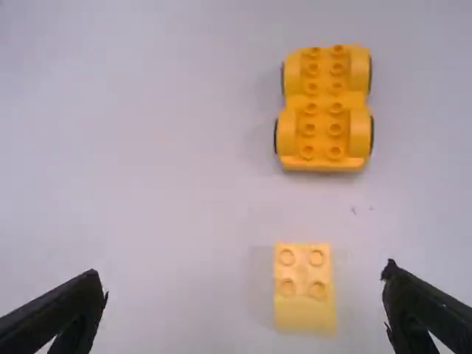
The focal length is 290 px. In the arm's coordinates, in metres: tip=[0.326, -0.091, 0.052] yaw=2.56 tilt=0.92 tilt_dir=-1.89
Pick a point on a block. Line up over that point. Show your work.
Block: at (304, 288)
Where the gripper would land: (285, 293)
Error right in the picture ≈ 0.010 m
Error up in the picture ≈ 0.002 m
Picture right, in the arm's axes = (cos(yaw), sin(yaw)) = (cos(2.56), sin(2.56)) = (-0.836, 0.549)
Picture up, in the arm's axes = (-sin(yaw), cos(yaw)) = (-0.549, -0.836)
Move = error right × picture right + error up × picture up = 0.010 × (-0.836, 0.549) + 0.002 × (-0.549, -0.836) = (-0.009, 0.004) m
Target = tip + move = (0.326, -0.091) + (-0.009, 0.004) = (0.317, -0.087) m
Length of the move = √((-0.009)² + 0.004²) = 0.010 m
Lined up before the move (within 0.02 m)? 0.010 < 0.02, so yes
